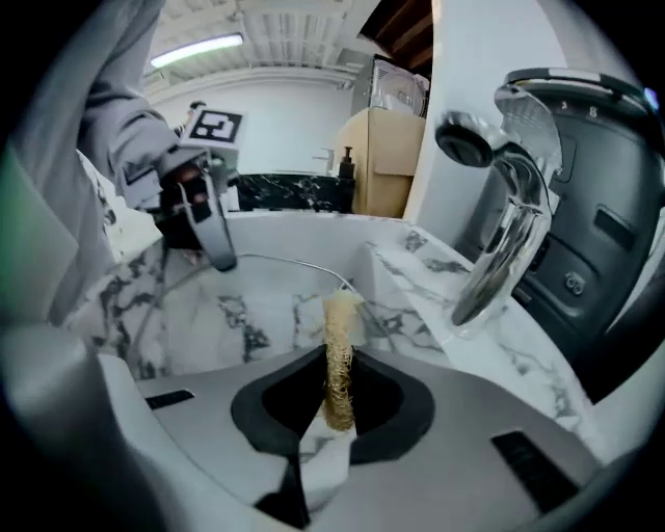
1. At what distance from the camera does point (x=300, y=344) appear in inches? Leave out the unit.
9.4
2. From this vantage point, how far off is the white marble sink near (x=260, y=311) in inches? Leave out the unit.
11.0
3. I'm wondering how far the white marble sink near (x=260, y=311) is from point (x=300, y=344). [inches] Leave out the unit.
4.2
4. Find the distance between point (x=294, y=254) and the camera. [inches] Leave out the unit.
10.9
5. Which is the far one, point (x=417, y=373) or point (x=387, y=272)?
point (x=387, y=272)
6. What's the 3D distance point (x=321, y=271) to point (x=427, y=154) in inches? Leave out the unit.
24.3
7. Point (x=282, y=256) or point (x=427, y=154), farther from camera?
point (x=427, y=154)
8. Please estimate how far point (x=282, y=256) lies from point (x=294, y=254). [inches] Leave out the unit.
0.9
